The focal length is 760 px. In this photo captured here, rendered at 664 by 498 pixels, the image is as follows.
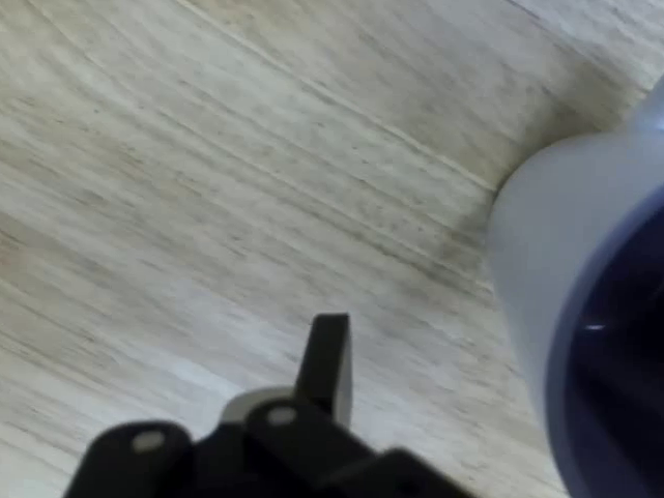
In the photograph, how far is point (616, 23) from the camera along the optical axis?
23.0 cm

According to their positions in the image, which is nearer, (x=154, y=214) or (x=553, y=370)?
(x=553, y=370)

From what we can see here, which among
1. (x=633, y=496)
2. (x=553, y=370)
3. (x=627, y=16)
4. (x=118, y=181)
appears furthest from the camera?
(x=118, y=181)

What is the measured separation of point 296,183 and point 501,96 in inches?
2.80

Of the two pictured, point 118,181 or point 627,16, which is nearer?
point 627,16

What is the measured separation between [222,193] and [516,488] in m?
0.15

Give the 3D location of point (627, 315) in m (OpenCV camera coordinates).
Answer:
(0.097, 0.022, 0.241)

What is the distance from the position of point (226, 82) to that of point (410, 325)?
0.10 m

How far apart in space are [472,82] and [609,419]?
0.11 metres

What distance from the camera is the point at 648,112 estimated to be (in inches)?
7.75

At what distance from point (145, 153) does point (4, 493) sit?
0.431ft

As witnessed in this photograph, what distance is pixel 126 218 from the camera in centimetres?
25.4

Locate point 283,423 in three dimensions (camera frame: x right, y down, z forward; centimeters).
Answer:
(-0.7, 2.6, 11.5)

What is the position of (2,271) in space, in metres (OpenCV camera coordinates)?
(-0.106, 0.008, 0.260)

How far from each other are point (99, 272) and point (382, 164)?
99mm

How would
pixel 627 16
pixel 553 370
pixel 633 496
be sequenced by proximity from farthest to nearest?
pixel 627 16
pixel 633 496
pixel 553 370

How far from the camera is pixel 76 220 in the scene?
10.04 inches

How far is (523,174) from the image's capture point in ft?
0.73

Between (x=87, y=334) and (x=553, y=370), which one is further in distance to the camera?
(x=87, y=334)

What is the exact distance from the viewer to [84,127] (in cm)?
24.8

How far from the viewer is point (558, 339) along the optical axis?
0.392ft

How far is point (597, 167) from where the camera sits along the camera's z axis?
0.16 metres

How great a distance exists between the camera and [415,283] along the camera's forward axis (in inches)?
9.92
